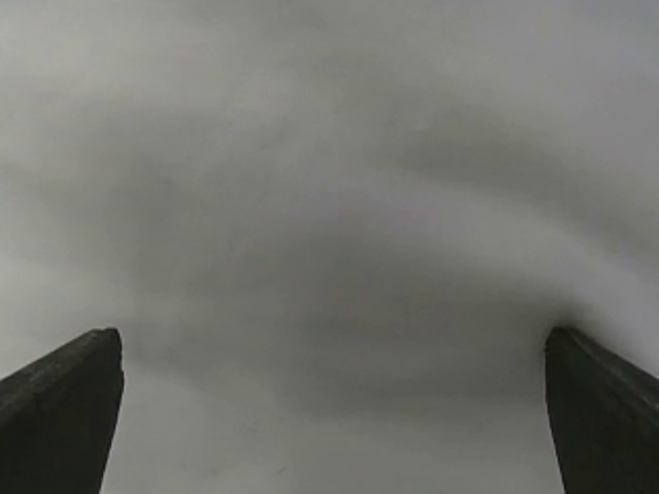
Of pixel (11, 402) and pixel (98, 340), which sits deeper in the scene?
Pixel (98, 340).

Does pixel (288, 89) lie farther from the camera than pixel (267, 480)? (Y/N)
N.

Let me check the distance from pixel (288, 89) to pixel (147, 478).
9.5 cm.

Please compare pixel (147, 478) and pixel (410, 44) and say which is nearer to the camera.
Pixel (410, 44).

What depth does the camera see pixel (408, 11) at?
12.8 cm.

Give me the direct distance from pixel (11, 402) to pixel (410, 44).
7.9 cm.

